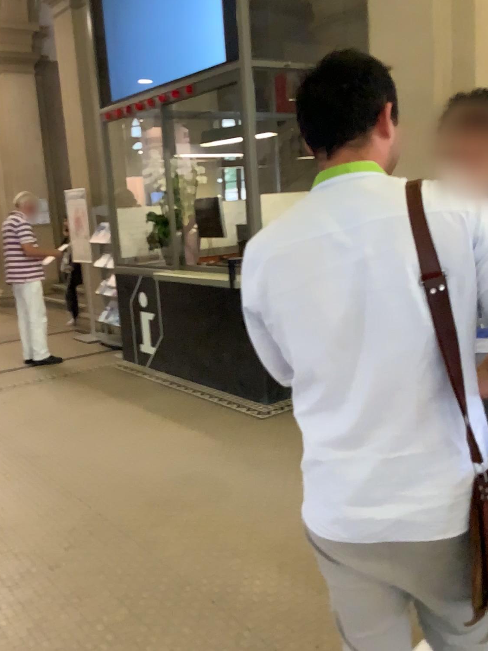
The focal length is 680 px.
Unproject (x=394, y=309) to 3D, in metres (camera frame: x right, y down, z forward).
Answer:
(0.27, -0.03, 1.22)

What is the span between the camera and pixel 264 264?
135 cm

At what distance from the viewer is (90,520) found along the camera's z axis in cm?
344

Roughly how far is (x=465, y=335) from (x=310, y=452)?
407 millimetres

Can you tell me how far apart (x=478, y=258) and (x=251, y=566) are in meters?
2.11

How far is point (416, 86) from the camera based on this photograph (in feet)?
14.9

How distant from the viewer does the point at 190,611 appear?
2615 millimetres

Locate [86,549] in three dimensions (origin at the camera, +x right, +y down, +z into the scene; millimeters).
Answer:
(-730, 1040, 3146)

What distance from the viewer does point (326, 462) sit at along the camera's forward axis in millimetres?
1367

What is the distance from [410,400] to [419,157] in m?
3.74

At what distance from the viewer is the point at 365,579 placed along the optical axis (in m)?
1.42

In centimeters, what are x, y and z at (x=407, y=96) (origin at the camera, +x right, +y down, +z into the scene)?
(108, -152, 453)

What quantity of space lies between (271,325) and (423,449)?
0.38 meters

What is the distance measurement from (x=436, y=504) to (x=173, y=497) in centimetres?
253

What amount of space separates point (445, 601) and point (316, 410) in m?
0.52

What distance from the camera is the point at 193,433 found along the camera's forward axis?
4.68 meters

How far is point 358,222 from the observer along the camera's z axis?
1.25m

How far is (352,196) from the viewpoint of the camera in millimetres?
1276
